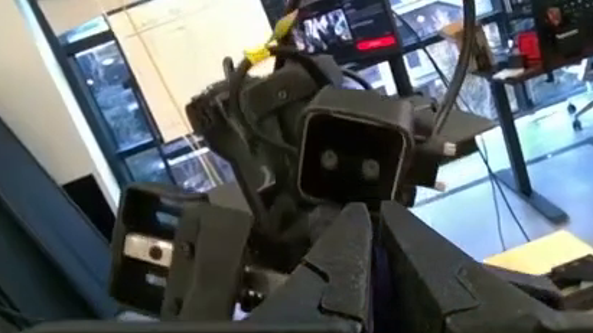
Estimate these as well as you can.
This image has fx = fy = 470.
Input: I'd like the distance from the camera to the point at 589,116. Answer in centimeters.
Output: 309.7 cm
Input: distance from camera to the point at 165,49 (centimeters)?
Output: 312.7 cm
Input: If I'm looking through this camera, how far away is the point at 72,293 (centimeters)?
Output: 284.2 cm
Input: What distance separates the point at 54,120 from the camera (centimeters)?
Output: 317.4 cm
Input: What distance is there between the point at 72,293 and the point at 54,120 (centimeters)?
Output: 112.8 cm
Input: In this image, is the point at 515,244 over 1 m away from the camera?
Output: yes
